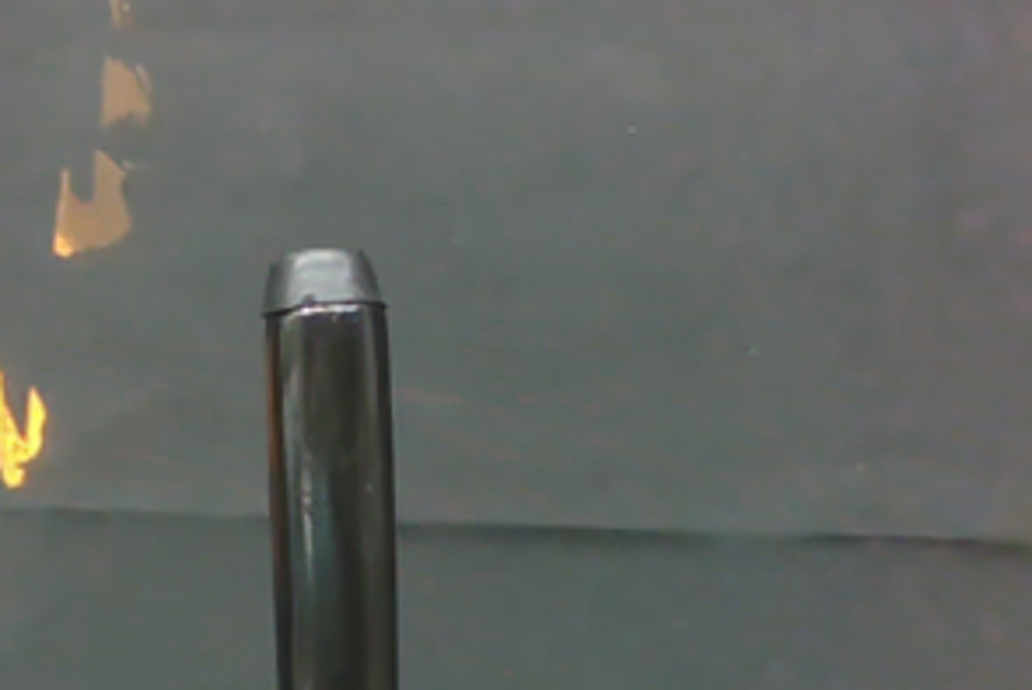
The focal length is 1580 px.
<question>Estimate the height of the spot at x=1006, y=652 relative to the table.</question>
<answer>It's 0.000 meters up.</answer>
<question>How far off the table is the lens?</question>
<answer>The camera is at 0.356 meters.</answer>
